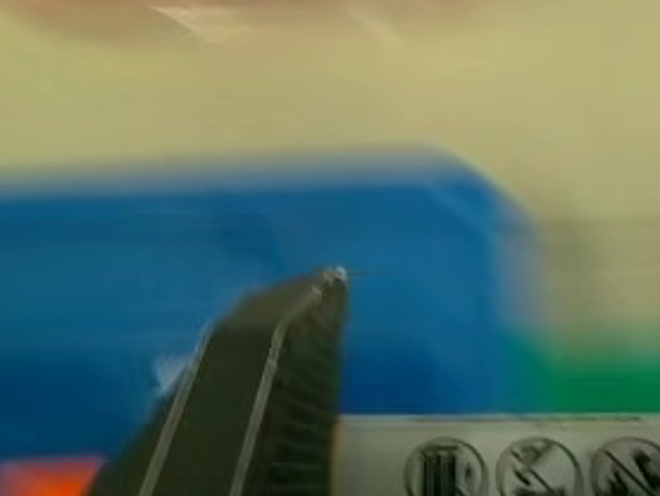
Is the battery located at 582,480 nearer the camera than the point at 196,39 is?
Yep.

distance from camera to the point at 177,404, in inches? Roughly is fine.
3 inches.

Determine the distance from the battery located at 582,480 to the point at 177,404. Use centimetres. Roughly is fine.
4 centimetres.

